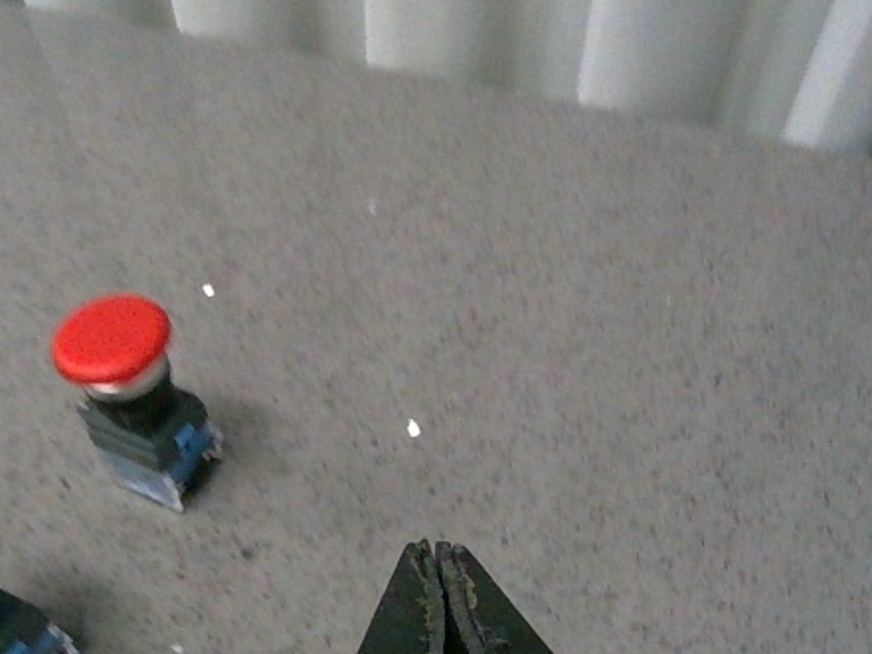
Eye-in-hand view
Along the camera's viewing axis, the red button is 25 cm out.
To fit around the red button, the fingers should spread 4 cm.
